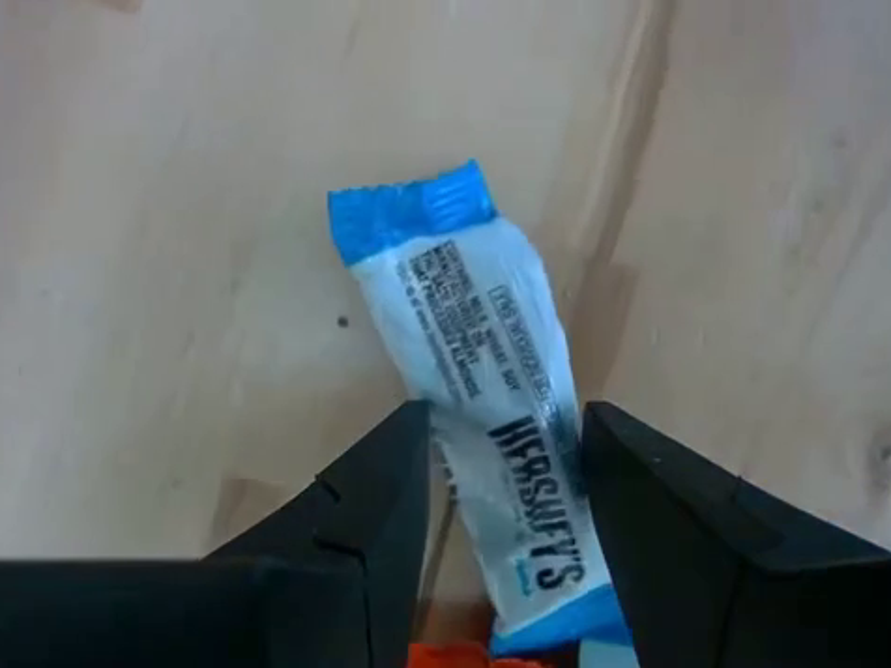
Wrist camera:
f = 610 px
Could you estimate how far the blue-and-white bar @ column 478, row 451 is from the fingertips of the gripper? 0.009 m
